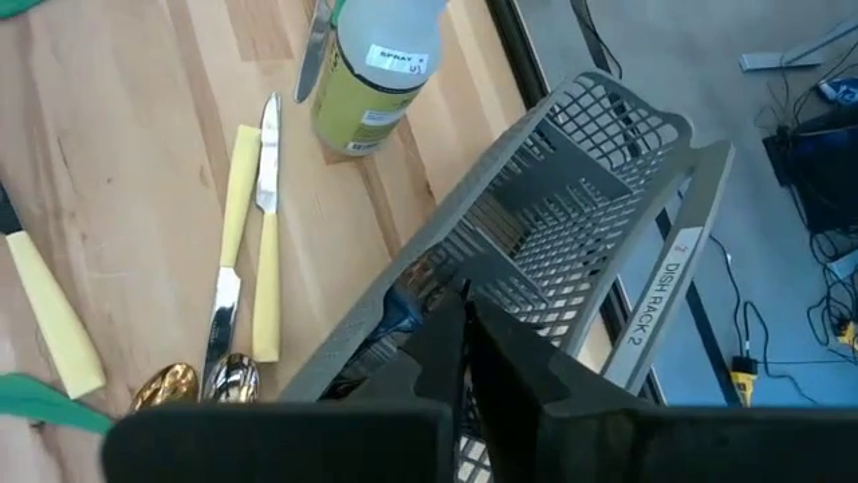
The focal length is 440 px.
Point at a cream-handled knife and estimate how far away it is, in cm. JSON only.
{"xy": [266, 301], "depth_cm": 31.4}
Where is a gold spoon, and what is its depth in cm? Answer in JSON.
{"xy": [170, 387], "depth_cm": 28.5}
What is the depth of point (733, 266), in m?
1.658
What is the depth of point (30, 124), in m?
0.293
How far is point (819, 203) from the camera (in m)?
1.859
